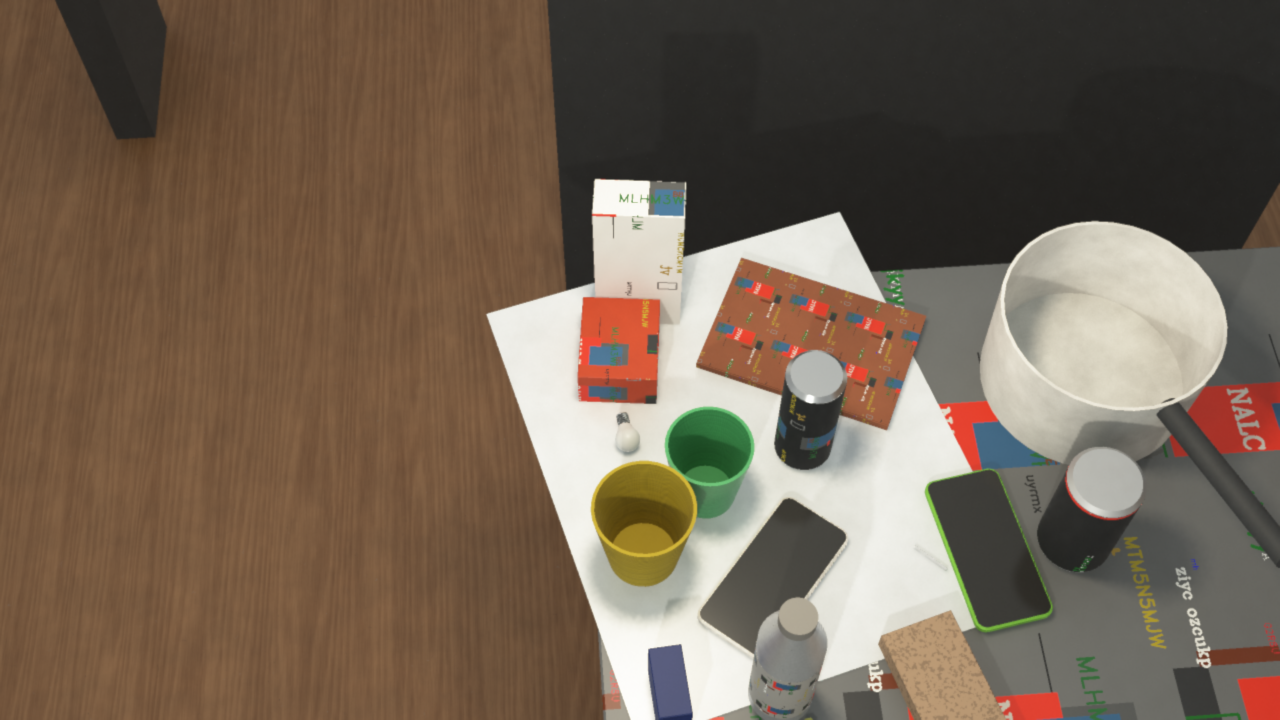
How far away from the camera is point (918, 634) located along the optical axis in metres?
1.344

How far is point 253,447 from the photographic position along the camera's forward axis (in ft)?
8.174

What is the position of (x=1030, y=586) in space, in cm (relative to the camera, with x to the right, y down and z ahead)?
(34.3, 19.9, 138.3)

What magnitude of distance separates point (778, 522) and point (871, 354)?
0.201m

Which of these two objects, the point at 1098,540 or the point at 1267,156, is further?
the point at 1267,156

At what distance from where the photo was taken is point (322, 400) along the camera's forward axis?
253.5 centimetres

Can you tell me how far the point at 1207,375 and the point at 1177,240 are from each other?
85.3 centimetres

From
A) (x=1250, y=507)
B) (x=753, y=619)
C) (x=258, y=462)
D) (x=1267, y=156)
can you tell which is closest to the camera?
(x=1250, y=507)

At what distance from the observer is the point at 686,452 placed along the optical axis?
142.0 cm

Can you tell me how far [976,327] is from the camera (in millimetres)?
1531

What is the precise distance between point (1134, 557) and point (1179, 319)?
0.780 feet

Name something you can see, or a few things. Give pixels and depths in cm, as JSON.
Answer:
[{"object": "bulb", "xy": [626, 433], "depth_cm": 144.2}, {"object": "phone", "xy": [988, 550], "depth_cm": 140.0}]

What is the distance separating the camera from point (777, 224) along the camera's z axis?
206.4 centimetres

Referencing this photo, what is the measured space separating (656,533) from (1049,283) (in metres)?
0.461

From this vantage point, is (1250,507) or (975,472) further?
(975,472)

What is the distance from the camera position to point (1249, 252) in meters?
1.578

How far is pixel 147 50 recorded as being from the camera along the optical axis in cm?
278.8

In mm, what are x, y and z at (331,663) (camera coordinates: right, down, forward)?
(-452, 445, 2309)
